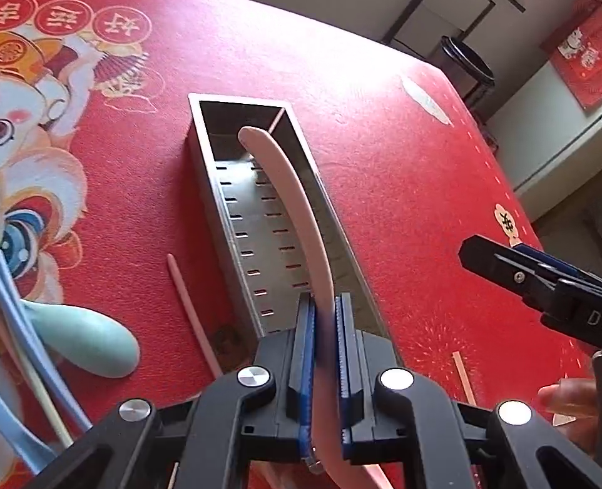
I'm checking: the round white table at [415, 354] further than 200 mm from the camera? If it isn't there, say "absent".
absent
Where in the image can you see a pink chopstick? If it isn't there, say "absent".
[189, 307]
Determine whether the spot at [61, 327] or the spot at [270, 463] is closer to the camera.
The spot at [61, 327].
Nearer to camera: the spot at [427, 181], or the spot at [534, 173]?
The spot at [427, 181].
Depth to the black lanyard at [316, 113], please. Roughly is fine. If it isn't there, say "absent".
absent
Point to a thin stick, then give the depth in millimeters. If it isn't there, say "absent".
[464, 376], 326 mm
